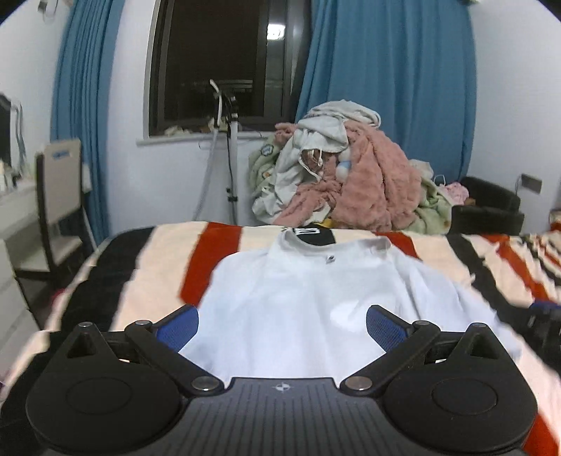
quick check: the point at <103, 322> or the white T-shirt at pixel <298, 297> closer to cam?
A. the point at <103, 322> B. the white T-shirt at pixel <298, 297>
A
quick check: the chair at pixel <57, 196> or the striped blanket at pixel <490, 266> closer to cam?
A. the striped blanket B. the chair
A
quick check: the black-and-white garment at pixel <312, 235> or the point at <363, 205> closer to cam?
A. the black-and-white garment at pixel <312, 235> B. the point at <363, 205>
A
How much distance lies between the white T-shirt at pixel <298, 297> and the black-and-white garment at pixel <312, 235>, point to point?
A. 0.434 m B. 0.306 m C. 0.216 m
C
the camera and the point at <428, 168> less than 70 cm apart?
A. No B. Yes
A
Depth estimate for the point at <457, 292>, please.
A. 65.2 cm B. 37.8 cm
B
